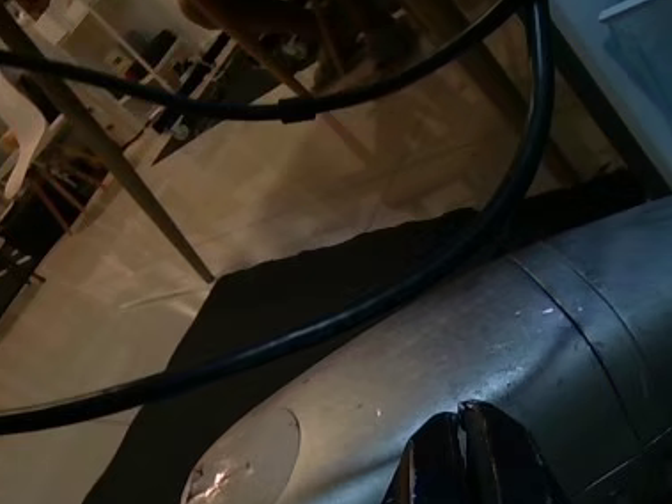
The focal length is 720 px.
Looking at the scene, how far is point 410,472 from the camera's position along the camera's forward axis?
8.6 centimetres

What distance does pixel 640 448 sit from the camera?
209 millimetres

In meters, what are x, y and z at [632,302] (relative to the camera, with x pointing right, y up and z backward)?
(0.089, -0.015, -0.208)

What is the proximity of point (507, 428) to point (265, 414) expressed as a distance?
0.546 ft

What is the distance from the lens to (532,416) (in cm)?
20.0

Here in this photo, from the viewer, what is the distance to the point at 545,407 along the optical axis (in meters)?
0.201

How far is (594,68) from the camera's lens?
0.563 m

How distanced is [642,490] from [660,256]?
7.6 centimetres

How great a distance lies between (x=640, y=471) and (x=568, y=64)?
1.384 feet

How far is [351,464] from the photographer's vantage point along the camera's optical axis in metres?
0.211

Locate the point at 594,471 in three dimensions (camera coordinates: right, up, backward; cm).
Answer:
(7.8, -6.6, -20.7)

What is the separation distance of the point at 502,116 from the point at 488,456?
885 mm

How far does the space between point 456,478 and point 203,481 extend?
184mm

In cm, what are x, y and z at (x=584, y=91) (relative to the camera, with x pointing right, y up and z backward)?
(20.3, 13.1, -57.9)

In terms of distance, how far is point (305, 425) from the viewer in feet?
0.751

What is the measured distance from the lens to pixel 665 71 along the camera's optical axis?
568 mm

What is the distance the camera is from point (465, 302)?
229mm
